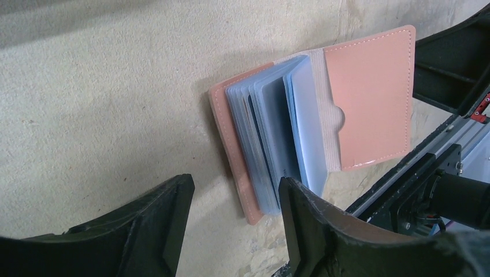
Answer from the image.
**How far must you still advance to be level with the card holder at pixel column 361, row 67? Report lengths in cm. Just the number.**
7.0

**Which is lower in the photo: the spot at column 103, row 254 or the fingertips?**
the spot at column 103, row 254

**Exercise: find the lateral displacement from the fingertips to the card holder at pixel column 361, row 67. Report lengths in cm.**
8.6 right

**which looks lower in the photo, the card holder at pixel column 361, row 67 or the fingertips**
the fingertips

